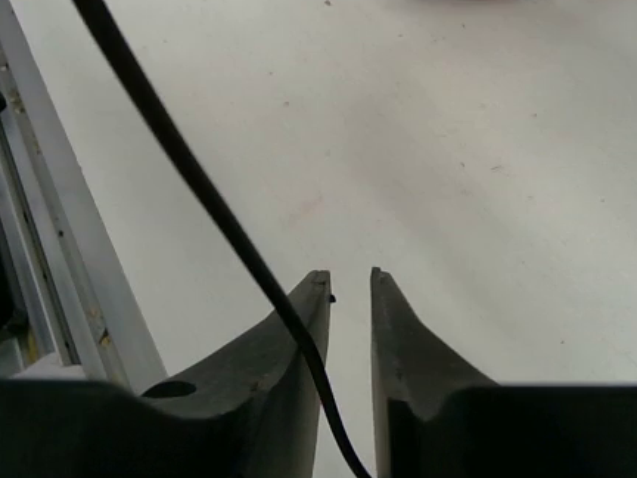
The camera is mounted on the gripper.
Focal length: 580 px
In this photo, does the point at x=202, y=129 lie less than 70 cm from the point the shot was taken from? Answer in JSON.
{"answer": true}
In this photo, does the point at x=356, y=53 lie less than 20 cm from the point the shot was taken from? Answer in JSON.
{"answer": false}
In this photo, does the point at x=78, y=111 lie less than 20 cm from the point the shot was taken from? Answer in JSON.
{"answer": false}
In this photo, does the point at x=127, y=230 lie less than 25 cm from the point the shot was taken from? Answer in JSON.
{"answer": false}
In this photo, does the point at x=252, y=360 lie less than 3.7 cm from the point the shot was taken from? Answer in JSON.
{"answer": false}
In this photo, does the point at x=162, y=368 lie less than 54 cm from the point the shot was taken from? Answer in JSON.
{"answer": true}
